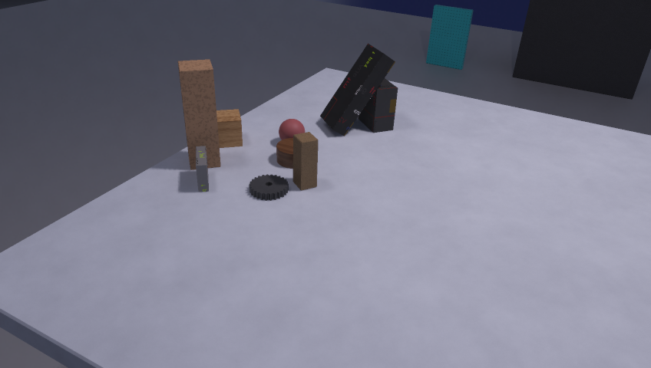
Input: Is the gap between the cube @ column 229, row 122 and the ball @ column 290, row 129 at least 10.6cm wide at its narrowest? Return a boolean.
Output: false
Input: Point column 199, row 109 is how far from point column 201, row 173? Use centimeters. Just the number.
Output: 8.7
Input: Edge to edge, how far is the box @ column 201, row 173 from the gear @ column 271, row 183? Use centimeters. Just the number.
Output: 5.2
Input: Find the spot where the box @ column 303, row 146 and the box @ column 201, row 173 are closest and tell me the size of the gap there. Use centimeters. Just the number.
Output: 11.0
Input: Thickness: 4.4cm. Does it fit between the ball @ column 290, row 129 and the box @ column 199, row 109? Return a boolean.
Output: true
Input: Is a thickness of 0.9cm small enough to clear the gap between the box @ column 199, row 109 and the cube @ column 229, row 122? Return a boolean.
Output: true
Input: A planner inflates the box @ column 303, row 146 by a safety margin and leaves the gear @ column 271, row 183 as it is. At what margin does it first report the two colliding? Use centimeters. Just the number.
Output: 1.2
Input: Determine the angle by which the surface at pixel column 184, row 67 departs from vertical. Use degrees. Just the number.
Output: 88
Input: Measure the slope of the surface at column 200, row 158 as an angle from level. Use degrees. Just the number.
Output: 0
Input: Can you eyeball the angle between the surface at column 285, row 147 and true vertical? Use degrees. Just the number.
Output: 89
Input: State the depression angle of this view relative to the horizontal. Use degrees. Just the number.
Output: 31
